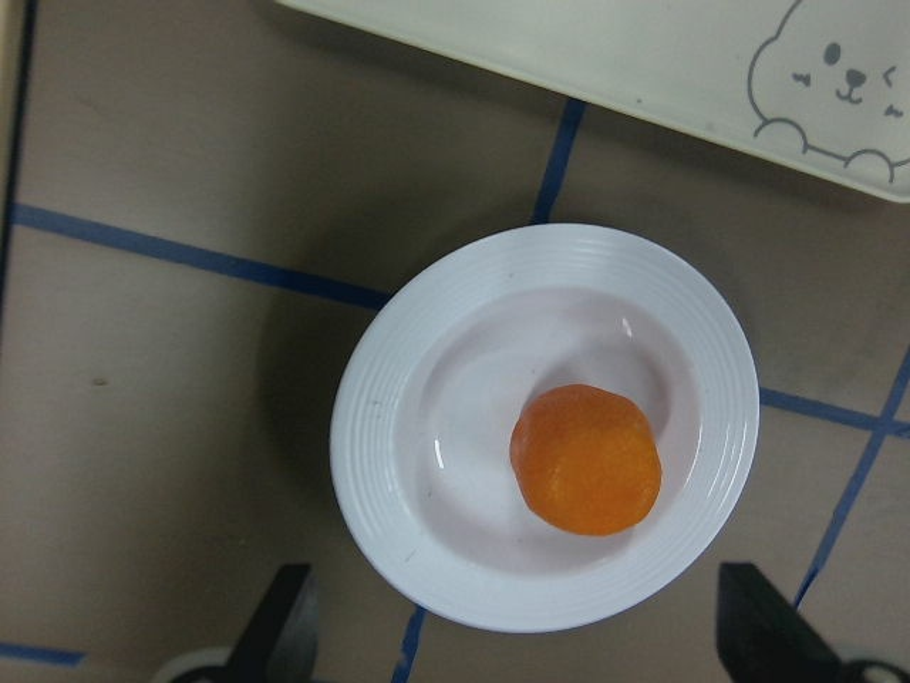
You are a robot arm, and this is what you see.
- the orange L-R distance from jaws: right 4.3 centimetres
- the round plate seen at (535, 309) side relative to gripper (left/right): right
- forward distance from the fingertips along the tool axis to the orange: 14.0 centimetres
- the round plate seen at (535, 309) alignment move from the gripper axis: right 2.4 centimetres, up 5.6 centimetres
